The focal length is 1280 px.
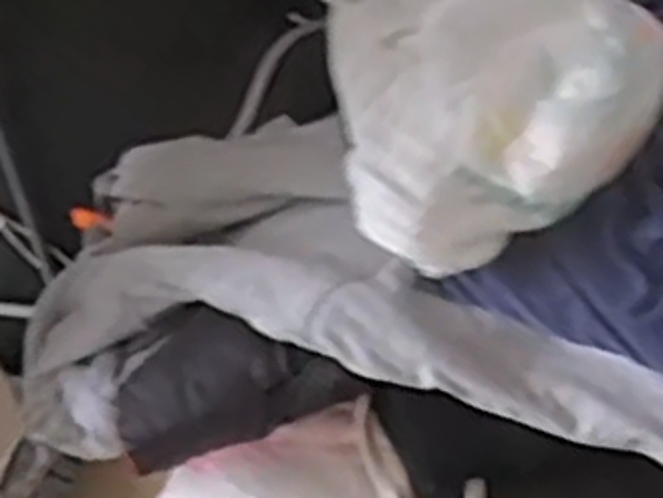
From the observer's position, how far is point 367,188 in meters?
0.68

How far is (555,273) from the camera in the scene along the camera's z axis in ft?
2.26

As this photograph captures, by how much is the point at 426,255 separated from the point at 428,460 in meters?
0.14

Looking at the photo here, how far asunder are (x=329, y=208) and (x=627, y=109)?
182 mm

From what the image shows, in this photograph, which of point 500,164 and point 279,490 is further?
point 279,490

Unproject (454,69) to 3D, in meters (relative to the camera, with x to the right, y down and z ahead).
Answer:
(0.065, -0.093, 0.674)

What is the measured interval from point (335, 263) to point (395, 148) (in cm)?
7.8

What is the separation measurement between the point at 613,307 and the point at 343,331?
14.6cm

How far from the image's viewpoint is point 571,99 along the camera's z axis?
2.204ft

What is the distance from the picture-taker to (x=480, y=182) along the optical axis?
2.217 ft

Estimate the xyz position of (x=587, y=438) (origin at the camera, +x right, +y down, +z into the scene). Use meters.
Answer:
(0.140, 0.104, 0.689)

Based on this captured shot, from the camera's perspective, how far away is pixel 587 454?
717 mm

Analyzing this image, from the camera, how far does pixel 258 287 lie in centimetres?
72.5

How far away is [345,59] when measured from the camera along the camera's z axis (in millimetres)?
726

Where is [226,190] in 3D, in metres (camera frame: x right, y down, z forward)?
(-0.063, -0.035, 0.803)

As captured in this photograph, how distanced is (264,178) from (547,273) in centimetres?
19.2

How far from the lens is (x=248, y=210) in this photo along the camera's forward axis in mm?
798

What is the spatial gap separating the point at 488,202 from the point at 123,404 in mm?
248

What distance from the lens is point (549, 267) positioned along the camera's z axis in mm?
689
